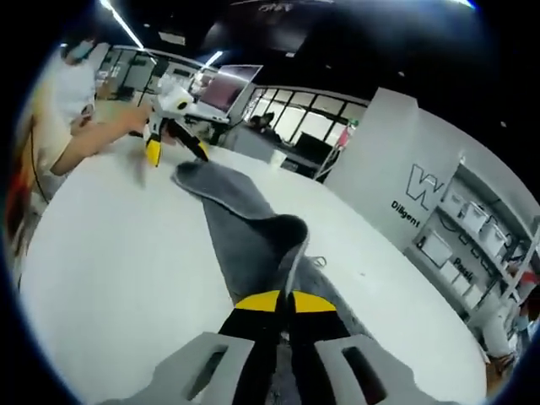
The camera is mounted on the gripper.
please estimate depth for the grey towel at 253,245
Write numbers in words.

Twenty-eight centimetres

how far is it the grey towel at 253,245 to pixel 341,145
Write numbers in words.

Two hundred seventy centimetres

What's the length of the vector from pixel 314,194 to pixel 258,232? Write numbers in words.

Fifty-seven centimetres

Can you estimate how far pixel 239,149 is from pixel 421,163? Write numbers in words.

Two hundred eighty centimetres

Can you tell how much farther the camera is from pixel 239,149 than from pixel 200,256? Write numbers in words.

Two hundred forty-seven centimetres

